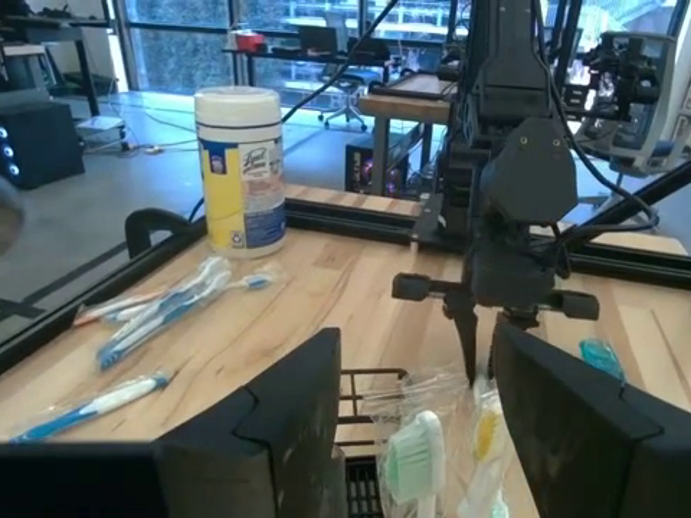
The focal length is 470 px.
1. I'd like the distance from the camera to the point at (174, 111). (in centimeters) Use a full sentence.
The range from the camera to the point at (174, 111) is 500.6 cm.
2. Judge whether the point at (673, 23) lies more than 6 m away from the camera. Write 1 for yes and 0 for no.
0
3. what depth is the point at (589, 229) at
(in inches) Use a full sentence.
The range from the camera to the point at (589, 229) is 23.8 in.
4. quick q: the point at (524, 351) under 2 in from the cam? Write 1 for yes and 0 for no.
0
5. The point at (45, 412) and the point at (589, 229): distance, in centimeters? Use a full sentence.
The point at (45, 412) and the point at (589, 229) are 63.5 cm apart.
